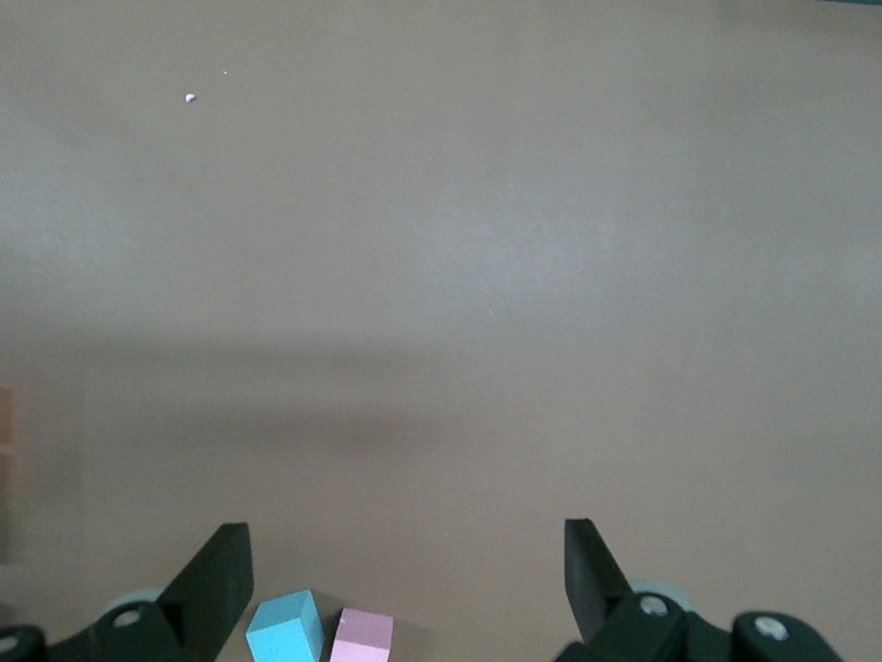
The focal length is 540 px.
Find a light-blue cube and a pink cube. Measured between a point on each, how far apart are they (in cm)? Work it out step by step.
Light-blue cube: pixel (285, 633), depth ≈ 55.5 cm
Pink cube: pixel (363, 640), depth ≈ 56.8 cm
Offset across the image ≈ 8.0 cm
Depth offset = 56.8 - 55.5 = 1.3 cm
Distance = √(offset across the image² + depth offset²) = √(8.0² + 1.3²) = 8.1 cm
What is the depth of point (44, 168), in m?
0.56
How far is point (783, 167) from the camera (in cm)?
58.4
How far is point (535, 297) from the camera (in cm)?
58.8
